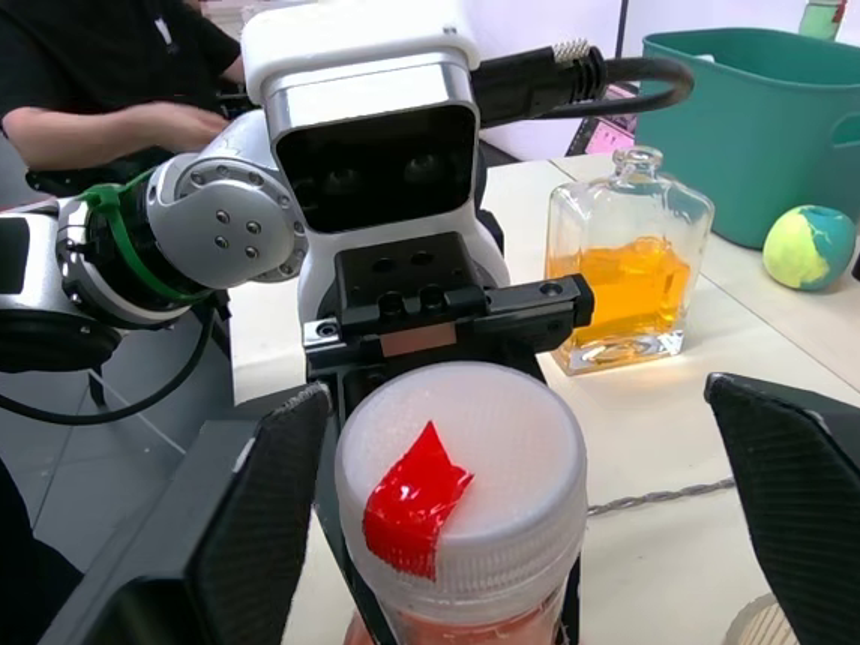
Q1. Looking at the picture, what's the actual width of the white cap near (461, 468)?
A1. 1.3in

